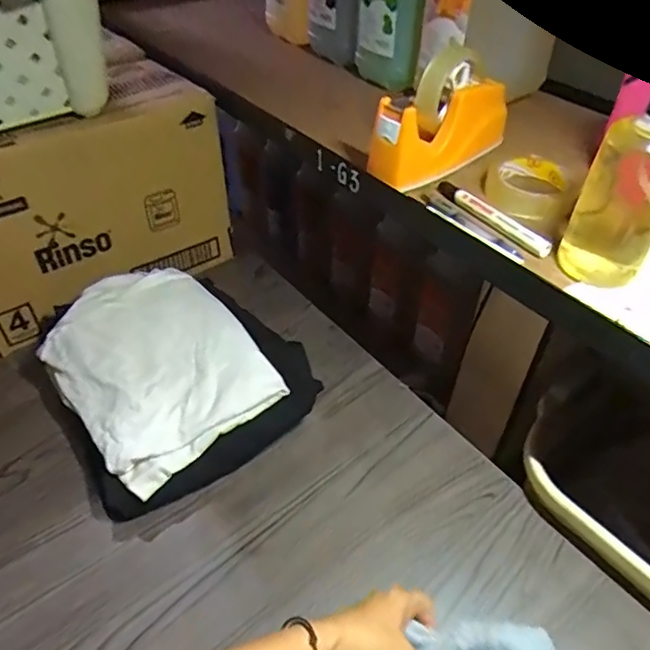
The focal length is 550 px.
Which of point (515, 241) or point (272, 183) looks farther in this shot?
point (272, 183)

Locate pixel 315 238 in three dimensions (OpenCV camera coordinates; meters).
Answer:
(-0.020, -0.186, 1.171)

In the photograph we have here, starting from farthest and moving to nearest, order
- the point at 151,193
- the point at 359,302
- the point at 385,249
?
the point at 359,302, the point at 385,249, the point at 151,193

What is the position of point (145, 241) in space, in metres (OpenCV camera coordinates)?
(-0.273, -0.126, 0.828)

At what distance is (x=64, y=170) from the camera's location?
0.705 metres

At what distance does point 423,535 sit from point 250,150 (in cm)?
98.0

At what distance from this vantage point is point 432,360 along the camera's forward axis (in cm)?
101.0

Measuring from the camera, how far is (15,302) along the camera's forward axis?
0.761 metres

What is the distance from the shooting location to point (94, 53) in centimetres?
67.3

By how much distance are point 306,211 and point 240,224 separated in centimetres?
36.1

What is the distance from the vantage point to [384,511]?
0.628 m

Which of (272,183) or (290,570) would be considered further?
(272,183)

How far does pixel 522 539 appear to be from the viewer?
0.605m

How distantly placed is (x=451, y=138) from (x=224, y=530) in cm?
50.6

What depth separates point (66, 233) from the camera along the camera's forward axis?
748 millimetres

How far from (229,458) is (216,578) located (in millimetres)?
138

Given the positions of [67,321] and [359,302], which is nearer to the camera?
[67,321]

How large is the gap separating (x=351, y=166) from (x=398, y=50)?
25.9 centimetres

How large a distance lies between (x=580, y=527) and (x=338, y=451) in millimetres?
284

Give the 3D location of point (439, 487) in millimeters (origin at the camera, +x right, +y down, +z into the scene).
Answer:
(136, 193, 650)

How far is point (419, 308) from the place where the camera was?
0.995 meters

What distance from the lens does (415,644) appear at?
457mm

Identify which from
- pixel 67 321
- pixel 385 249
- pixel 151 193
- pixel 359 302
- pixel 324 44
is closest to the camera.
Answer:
pixel 67 321
